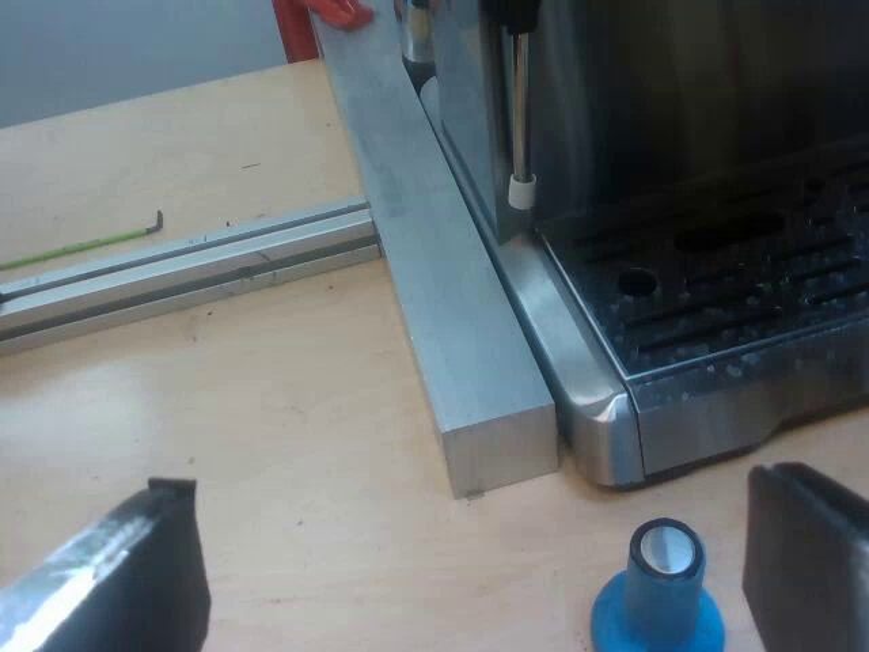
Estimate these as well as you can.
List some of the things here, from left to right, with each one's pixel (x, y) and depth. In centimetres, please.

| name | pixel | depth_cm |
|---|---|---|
| square aluminum bar | [492, 405] | 35.2 |
| blue coffee tamper | [660, 603] | 28.5 |
| silver espresso machine | [668, 200] | 41.9 |

